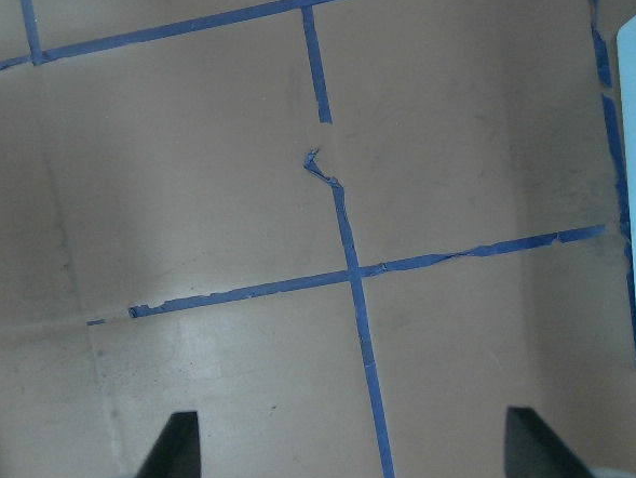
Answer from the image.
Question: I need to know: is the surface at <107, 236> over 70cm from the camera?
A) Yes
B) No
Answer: B

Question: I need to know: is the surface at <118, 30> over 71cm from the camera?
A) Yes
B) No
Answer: B

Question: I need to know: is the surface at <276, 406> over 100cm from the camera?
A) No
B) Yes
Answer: A

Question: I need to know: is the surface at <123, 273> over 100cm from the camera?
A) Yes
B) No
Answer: B

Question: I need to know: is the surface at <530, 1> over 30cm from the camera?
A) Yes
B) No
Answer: A

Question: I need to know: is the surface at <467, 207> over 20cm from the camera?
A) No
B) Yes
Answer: B

